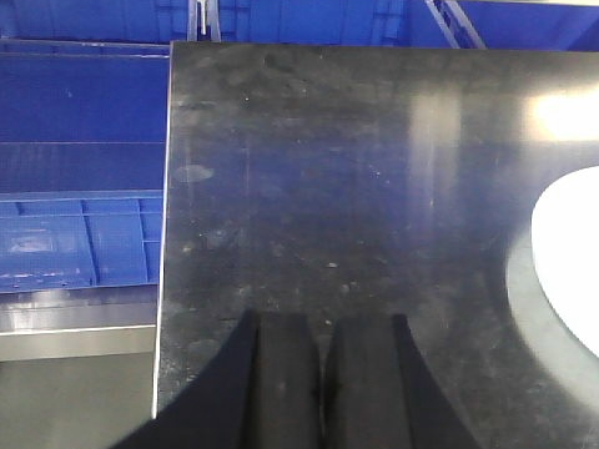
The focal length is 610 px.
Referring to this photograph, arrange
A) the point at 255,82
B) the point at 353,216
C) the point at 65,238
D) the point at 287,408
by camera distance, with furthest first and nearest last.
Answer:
the point at 65,238 → the point at 255,82 → the point at 353,216 → the point at 287,408

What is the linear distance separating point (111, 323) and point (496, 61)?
0.523 m

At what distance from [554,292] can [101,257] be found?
1.852 feet

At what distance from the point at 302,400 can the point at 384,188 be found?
0.308 m

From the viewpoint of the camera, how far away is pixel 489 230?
1.219 feet

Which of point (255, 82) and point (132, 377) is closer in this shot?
point (255, 82)

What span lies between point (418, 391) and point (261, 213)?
0.921 feet

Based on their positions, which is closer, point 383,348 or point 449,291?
point 383,348

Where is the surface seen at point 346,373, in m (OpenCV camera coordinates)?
(0.007, 0.023, 0.095)

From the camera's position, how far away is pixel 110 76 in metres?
1.005

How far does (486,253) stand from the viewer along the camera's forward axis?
35.7cm

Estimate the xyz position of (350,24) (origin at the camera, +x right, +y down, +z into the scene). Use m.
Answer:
(0.085, -0.339, 1.035)

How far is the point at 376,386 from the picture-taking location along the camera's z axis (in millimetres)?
90

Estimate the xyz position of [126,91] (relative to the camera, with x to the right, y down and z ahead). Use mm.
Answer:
(-287, -221, 1023)

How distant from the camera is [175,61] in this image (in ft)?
1.586

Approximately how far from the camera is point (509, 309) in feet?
1.079

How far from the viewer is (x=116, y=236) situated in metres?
0.728

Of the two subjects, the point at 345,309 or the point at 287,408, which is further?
the point at 345,309

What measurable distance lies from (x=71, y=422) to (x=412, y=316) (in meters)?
0.961

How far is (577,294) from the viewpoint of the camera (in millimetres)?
336

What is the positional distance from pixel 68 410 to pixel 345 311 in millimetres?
958

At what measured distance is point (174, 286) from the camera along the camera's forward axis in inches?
12.69

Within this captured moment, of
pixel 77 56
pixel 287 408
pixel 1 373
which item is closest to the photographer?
pixel 287 408
